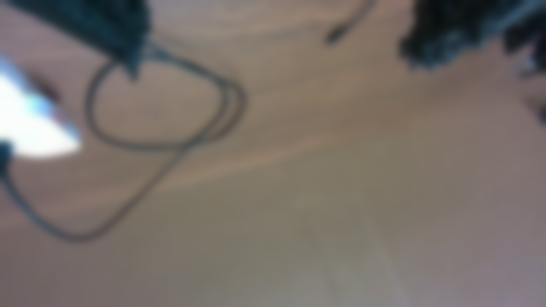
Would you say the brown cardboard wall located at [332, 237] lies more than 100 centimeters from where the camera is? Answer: no
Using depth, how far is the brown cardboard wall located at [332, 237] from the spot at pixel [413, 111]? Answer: roughly 35.8 centimeters
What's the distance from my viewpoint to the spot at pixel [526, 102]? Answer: It's 86.8 centimeters away.
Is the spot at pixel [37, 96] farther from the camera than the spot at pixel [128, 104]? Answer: no
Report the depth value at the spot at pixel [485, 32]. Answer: That's 6.5 centimeters.
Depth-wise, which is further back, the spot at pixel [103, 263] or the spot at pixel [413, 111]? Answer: The spot at pixel [413, 111], by depth.
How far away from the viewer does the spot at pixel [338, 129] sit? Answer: About 61.2 centimeters from the camera.
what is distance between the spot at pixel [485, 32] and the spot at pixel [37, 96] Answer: Roughly 33.6 centimeters in a straight line.
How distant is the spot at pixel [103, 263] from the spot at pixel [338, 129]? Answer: Best guess: 53.8 centimeters.
